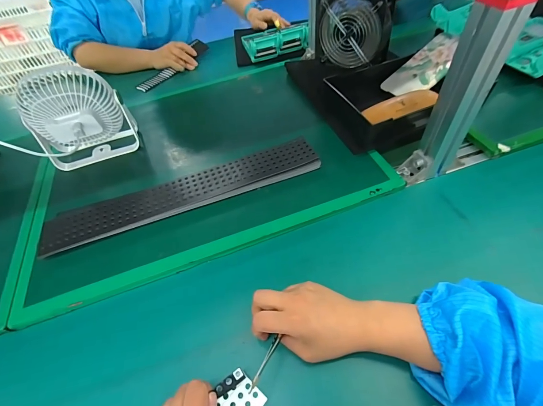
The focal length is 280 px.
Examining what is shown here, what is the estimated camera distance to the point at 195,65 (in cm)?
77.9

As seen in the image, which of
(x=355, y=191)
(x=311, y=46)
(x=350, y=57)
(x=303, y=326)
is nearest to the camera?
(x=303, y=326)

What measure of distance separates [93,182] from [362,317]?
0.55 m

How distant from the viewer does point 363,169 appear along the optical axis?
1.552ft

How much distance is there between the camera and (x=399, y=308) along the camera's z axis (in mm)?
310

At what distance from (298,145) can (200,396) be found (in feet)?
1.27

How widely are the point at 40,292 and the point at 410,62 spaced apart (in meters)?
0.73

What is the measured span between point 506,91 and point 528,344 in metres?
0.55

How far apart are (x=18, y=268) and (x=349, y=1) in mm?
767

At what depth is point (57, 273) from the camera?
0.41 metres

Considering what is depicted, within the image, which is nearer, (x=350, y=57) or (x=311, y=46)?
(x=350, y=57)

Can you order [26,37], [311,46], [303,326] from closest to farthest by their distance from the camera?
[303,326] → [311,46] → [26,37]

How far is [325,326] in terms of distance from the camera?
29.4 centimetres

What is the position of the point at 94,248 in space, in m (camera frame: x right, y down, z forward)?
(-0.266, 0.069, 0.426)

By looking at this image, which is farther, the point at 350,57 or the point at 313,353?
the point at 350,57

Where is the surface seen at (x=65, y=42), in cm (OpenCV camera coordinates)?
(-54.3, -42.4, 74.8)

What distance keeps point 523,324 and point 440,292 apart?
0.239 ft

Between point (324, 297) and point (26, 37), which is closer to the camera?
point (324, 297)

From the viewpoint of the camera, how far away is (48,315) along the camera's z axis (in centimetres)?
37.4

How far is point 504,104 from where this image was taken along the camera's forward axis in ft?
1.84

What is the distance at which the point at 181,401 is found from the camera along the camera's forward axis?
0.27 m

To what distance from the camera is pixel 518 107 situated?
556 millimetres

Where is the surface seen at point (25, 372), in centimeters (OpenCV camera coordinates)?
(-34.3, 23.7, 39.5)
